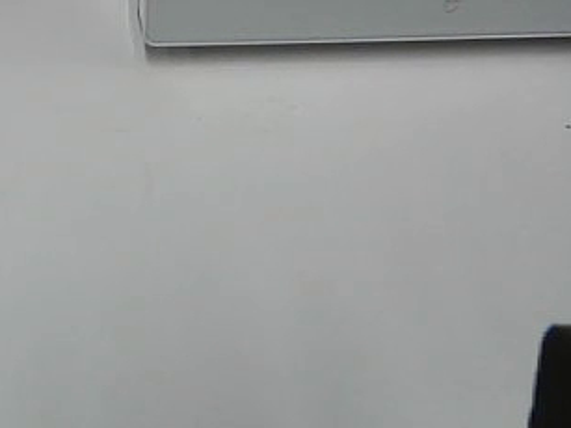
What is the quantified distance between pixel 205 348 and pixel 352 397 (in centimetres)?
6.8

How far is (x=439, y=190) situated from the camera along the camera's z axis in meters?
0.494

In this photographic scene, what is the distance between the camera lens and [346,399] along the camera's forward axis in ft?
1.339

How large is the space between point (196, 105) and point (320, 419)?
19.7 cm

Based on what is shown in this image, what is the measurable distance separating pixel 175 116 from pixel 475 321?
7.52 inches

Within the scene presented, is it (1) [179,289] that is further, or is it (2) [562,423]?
(1) [179,289]

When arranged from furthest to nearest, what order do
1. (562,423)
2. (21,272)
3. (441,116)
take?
(441,116) > (21,272) > (562,423)

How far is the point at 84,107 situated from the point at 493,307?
0.783 ft

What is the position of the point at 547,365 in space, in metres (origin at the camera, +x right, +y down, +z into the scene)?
(0.033, 0.019, 0.124)

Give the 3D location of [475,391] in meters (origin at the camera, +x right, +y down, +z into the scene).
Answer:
(0.082, 0.078, 0.419)

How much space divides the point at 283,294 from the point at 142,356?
0.246ft

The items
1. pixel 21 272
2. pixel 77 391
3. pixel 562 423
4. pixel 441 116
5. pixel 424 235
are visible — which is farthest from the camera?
pixel 441 116

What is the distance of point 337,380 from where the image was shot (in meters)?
0.414

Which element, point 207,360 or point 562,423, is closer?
point 562,423

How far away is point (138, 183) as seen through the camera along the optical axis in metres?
0.471

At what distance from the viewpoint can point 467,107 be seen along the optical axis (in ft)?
1.762

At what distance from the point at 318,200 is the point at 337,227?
0.020 meters

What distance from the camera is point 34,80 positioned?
1.675ft

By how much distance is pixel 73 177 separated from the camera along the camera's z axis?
1.536ft

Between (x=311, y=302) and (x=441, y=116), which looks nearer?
(x=311, y=302)

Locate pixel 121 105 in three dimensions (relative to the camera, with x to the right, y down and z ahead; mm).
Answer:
(-91, -61, 506)

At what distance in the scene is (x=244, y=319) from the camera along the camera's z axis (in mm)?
427

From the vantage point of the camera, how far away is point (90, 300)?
0.422 meters
